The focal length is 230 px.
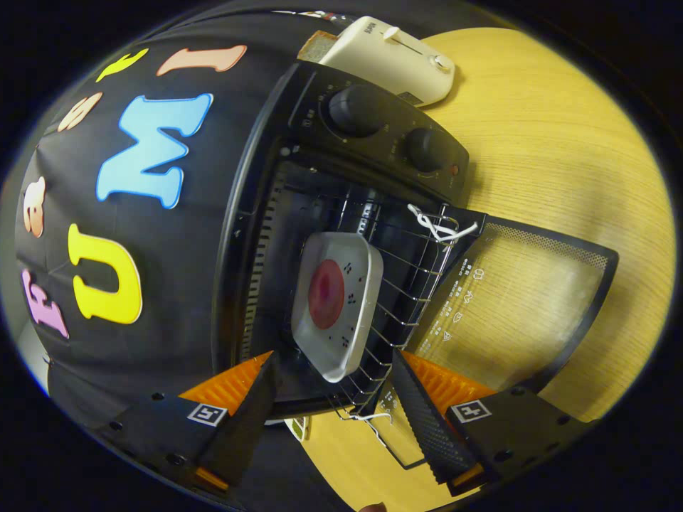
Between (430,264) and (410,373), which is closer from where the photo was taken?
(410,373)

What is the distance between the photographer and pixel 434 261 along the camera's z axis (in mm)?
162

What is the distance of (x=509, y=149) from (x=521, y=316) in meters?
0.159

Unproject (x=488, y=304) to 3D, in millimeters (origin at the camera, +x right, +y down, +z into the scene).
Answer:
(111, 41, 143)

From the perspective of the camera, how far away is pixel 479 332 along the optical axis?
0.143 m

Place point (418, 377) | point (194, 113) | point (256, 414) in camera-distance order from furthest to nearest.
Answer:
point (194, 113), point (418, 377), point (256, 414)

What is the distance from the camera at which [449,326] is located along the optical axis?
0.550ft

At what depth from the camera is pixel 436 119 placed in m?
0.217

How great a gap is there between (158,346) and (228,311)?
2.212ft

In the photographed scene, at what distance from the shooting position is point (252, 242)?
11.9 centimetres

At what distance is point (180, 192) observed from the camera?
44.1cm

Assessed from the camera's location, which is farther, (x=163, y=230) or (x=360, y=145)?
(x=163, y=230)

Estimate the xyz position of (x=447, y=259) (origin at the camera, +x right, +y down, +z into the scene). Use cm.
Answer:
(8.0, 0.3, 16.1)

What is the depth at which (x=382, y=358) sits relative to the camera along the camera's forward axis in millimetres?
182

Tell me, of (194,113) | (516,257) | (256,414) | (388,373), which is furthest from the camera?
(194,113)

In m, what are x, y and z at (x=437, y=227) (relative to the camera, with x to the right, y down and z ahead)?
(0.067, -0.023, 0.150)

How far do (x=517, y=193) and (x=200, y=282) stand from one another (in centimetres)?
65.6

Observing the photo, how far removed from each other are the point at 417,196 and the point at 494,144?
10.9cm

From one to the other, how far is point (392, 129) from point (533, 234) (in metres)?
0.124

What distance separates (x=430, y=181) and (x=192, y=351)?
2.512 feet

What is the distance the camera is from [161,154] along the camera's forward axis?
14.96 inches

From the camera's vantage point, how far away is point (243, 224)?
113 mm

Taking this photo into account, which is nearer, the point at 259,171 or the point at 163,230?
the point at 259,171
